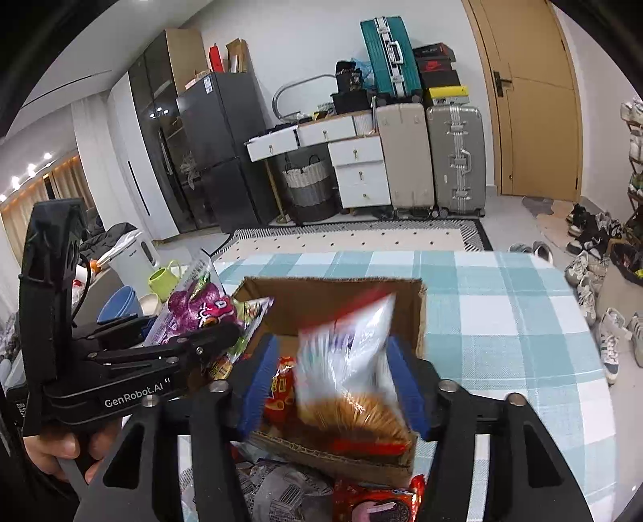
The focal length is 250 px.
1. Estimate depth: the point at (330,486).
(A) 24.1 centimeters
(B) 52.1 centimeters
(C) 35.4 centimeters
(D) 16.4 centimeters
D
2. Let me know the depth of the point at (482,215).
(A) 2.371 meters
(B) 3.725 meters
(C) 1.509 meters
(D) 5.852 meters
C
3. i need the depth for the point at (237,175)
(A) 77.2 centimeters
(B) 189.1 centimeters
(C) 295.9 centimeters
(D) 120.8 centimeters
B
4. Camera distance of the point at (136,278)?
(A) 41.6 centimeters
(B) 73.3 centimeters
B
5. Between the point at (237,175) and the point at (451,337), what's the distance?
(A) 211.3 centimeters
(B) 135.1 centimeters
A
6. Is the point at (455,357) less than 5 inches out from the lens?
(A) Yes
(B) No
B
